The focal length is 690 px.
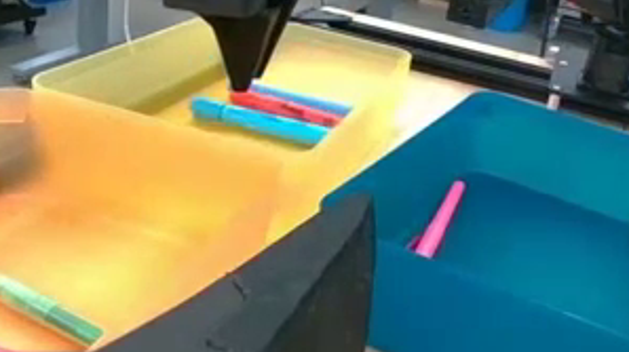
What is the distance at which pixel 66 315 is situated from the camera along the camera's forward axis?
0.363 meters

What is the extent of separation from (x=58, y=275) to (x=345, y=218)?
338 mm

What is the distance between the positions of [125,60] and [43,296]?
0.211m

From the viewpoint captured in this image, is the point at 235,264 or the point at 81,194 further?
the point at 81,194

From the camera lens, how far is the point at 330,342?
0.083 metres

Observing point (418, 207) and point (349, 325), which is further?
point (418, 207)

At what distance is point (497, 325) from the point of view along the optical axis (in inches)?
12.69

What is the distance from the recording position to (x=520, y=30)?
4.490 metres

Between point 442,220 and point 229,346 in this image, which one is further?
point 442,220

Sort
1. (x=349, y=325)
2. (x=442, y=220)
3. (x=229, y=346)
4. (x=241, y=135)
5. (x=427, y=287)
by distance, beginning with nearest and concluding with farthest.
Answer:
1. (x=229, y=346)
2. (x=349, y=325)
3. (x=427, y=287)
4. (x=442, y=220)
5. (x=241, y=135)

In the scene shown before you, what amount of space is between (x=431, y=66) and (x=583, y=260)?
1.253ft

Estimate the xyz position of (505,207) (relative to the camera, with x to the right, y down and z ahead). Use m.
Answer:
(0.145, 0.025, 0.508)

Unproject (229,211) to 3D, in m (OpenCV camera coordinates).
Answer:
(-0.047, 0.020, 0.423)

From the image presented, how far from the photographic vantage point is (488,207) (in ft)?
1.657

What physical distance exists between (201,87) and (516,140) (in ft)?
0.933

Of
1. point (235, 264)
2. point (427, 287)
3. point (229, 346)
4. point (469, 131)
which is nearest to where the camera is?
point (229, 346)

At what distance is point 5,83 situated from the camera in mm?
2797

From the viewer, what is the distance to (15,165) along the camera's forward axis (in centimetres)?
45.9

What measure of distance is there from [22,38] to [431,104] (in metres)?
2.937

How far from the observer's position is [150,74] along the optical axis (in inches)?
22.20

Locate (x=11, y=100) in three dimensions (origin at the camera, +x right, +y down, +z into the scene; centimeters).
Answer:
(-17.3, -4.6, 43.7)

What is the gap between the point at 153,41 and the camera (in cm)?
55.3

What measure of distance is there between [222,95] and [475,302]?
14.45 inches
